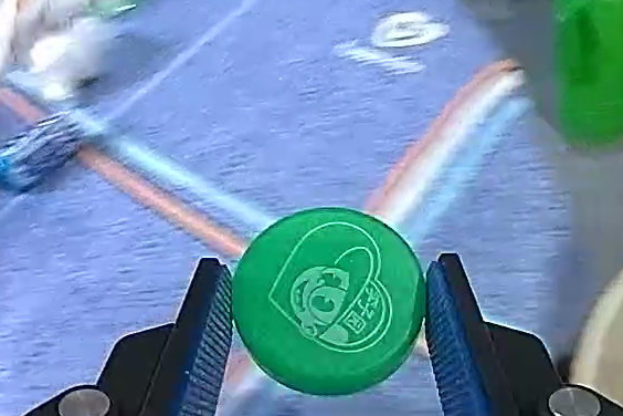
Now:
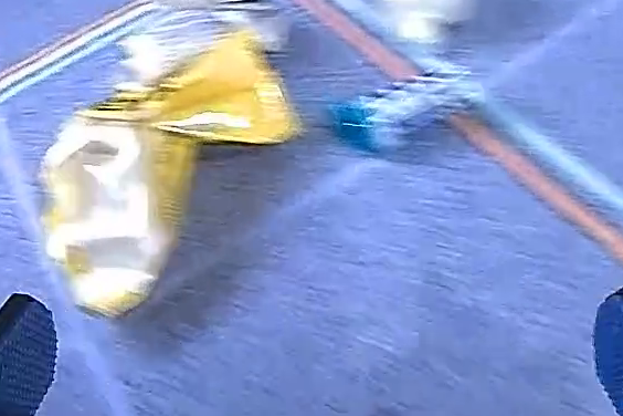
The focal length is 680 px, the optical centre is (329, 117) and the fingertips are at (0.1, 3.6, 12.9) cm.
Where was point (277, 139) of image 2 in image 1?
out of view
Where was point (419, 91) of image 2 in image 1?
[33, 133]
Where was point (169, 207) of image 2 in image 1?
out of view
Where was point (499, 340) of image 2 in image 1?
[91, 304]
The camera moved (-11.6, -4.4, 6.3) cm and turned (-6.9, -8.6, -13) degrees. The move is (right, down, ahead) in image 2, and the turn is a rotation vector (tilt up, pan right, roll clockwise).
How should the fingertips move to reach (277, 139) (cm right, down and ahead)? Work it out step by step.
In image 1: out of view, so can't triangulate
Depth ≈ 25.4 cm
Right of the camera = (x − centre x) × depth ÷ focal length = (277 − 329) × 25.4 ÷ 680 = -1.9 cm
Down from the camera = (y − centre y) × depth ÷ focal length = (139 − 117) × 25.4 ÷ 680 = 0.8 cm
From the fingertips = (right, down, depth) − fingertips = (-1.9, 0.8, 25.4) − (0.1, 3.6, 12.9) = (-2.0, -2.8, 12.5) cm
Would closing now pinch that exact spot? no
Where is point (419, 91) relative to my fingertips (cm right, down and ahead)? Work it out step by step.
In image 1: (33, 133)
Lens distortion: too large to triangulate
Depth ≈ 24.7 cm
Right of the camera = (x − centre x) × depth ÷ focal length = (419 − 329) × 24.7 ÷ 680 = 3.3 cm
Down from the camera = (y − centre y) × depth ÷ focal length = (91 − 117) × 24.7 ÷ 680 = -0.9 cm
From the fingertips = (right, down, depth) − fingertips = (3.3, -0.9, 24.7) − (0.1, 3.6, 12.9) = (3.2, -4.5, 11.8) cm
Would closing now pinch that exact spot? no
